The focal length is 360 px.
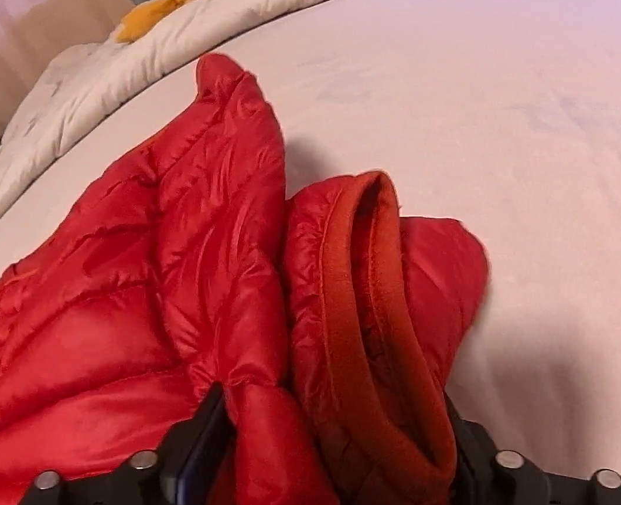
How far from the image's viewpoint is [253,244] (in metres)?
0.104

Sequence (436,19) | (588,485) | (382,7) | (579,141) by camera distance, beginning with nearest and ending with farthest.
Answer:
(588,485) < (579,141) < (436,19) < (382,7)

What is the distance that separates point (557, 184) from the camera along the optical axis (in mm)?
163

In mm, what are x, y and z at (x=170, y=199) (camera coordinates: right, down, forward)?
(-60, -24, 146)

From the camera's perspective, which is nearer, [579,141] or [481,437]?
[481,437]

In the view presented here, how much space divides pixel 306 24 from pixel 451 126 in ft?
1.108

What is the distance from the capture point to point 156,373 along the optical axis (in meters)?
0.105

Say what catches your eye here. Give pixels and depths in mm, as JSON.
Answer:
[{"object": "red jacket", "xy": [101, 315], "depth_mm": 112}]

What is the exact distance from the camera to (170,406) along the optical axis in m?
0.098

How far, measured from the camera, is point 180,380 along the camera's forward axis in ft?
0.343

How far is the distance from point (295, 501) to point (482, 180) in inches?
7.17

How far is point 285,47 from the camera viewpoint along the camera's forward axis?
0.402m

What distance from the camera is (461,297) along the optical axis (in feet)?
0.380

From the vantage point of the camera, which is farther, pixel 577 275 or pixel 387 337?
pixel 577 275

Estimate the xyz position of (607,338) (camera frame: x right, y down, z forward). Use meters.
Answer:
(0.127, 0.033, 0.113)

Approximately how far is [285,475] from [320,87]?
1.020ft

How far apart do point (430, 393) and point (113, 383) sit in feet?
0.326

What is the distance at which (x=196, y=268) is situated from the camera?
4.60 inches
